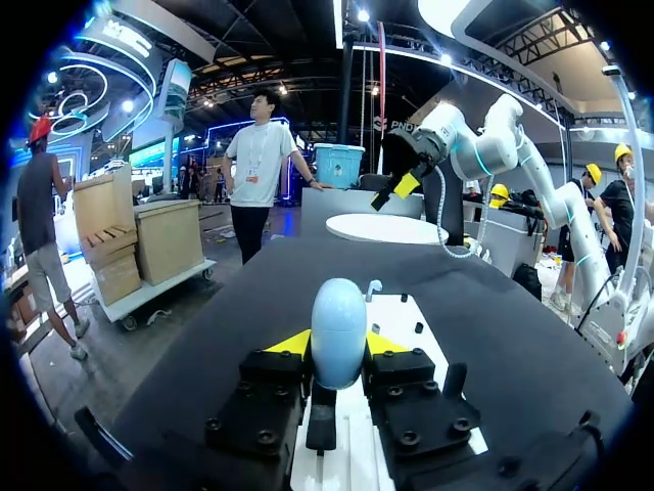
* **greater camera distance (the case located at [339, 329], the spot at [359, 432]):** The spot at [359, 432].
